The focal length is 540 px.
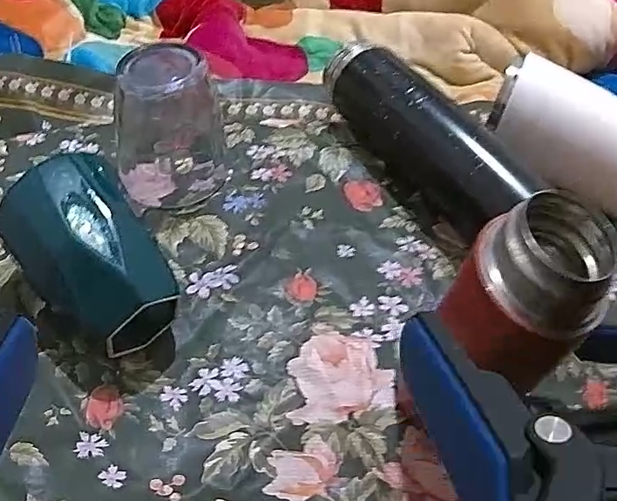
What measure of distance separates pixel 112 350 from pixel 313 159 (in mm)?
193

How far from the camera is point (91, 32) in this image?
615mm

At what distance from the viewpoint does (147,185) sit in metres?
0.310

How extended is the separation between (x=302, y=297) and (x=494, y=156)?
0.139 m

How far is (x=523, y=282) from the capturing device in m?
0.169

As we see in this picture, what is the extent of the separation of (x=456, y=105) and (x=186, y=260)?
0.633ft

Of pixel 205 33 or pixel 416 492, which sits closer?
pixel 416 492

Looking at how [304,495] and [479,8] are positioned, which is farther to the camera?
[479,8]

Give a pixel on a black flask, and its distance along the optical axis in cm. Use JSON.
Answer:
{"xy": [428, 138], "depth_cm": 31.8}

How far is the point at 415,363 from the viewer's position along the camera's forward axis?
113 millimetres

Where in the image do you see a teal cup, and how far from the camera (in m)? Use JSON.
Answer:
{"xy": [88, 251], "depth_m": 0.216}

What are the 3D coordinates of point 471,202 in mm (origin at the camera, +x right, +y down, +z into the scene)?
(95, -25, 301)

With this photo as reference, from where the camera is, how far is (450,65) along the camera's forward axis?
65.0cm

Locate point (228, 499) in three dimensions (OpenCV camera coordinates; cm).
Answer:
(-3.0, 10.8, 21.2)

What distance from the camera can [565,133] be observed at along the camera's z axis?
13.20 inches

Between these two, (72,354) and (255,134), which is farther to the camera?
(255,134)

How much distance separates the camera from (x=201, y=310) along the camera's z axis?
0.895 ft

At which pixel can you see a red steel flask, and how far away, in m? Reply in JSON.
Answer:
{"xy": [537, 292], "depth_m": 0.167}

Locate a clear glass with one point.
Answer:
[171, 129]

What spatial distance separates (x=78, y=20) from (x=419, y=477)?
632mm

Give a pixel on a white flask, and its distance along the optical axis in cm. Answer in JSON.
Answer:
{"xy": [589, 129], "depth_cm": 32.8}

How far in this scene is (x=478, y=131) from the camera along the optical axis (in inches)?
12.37
